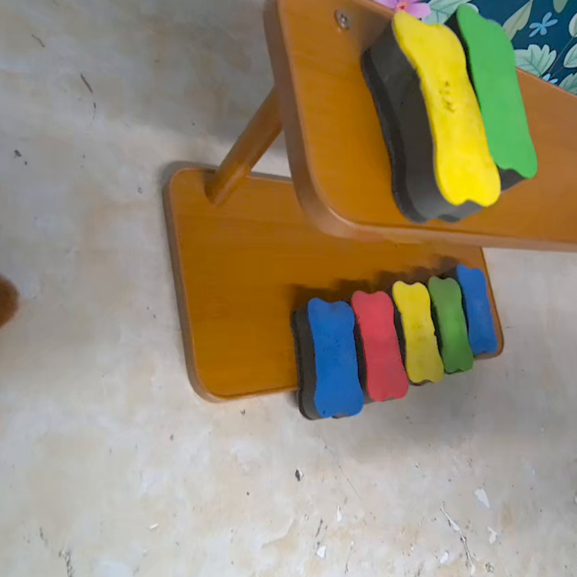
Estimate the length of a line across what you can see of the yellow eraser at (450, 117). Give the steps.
True size ≈ 6.8 cm
Opposite edges: (423, 22), (475, 203)
Size in pixels = √((475 - 423)² + (203 - 22)²) = 188 px
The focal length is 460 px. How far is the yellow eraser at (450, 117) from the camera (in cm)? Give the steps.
Depth = focal length × true size / size in pixels = 460 × 6.8 / 188 = 16.6 cm
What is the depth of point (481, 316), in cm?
38.4
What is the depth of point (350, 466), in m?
0.316
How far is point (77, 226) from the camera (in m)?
0.250
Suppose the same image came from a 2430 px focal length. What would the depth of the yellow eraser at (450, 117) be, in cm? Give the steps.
Depth = focal length × true size / size in pixels = 2430 × 6.8 / 188 = 87.9 cm
